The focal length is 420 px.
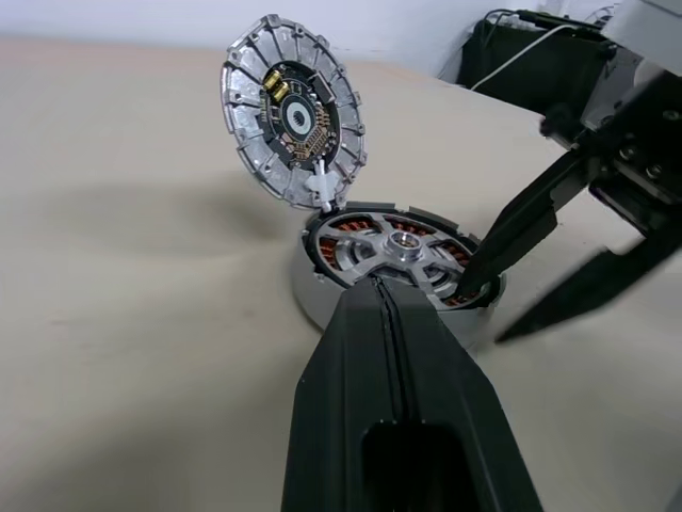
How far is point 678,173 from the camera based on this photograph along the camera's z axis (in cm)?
15.1

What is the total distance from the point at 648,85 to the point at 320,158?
0.140 m

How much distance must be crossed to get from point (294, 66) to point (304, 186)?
60mm

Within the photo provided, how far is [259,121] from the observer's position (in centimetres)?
18.5

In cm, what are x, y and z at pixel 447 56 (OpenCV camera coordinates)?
(25.0, -48.1, 97.7)

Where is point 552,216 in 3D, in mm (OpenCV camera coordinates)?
(86, -18, 168)

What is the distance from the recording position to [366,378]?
62 mm

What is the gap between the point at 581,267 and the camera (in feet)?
0.533

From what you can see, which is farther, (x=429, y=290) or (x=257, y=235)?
(x=257, y=235)

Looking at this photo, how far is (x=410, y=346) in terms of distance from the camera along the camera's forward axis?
0.068 meters

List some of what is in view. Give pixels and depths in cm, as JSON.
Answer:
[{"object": "motor housing", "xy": [312, 301], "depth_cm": 17.0}, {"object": "spoked rotor", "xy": [406, 246], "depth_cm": 18.5}, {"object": "lid", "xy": [293, 108], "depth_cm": 20.1}]

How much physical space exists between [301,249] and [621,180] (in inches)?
5.33

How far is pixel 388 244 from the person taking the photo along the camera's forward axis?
184 millimetres

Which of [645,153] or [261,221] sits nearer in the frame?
[645,153]

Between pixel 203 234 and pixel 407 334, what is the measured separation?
175 mm

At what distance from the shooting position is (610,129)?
16.5 centimetres

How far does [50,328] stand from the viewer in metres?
0.151
